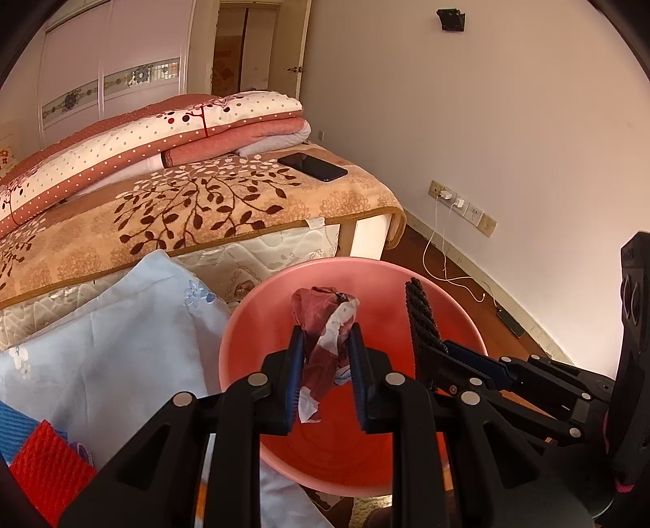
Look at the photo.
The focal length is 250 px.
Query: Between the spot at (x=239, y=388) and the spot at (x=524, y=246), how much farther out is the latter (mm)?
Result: 755 mm
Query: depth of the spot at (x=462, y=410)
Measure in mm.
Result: 59 mm
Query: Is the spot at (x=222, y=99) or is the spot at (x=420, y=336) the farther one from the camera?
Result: the spot at (x=222, y=99)
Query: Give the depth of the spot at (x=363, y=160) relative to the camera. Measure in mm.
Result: 1647 mm
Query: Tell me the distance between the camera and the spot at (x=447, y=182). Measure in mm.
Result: 1112 mm
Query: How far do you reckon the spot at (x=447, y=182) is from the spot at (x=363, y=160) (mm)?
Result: 719 mm
